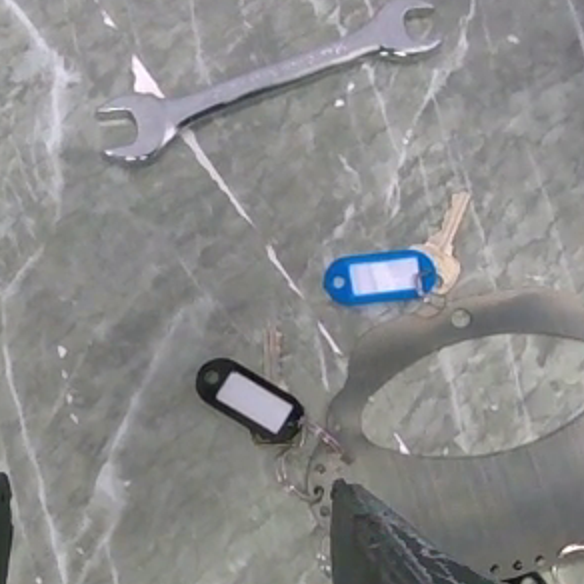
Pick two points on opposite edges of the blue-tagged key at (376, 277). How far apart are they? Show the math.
Actual span ≈ 5.1 cm
Opposite edges: (322, 283), (438, 272)
Span in pixels = √((438 - 322)² + (283 - 272)²) = 117 px
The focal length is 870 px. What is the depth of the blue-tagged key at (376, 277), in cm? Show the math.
Depth = focal length × actual span / span in pixels = 870 × 5.1 / 117 = 37.9 cm
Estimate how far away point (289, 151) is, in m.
0.40
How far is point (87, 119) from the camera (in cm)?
39.7
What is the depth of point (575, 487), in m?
0.36
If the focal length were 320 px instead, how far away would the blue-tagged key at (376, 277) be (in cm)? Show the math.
Depth = focal length × actual span / span in pixels = 320 × 5.1 / 117 = 13.9 cm
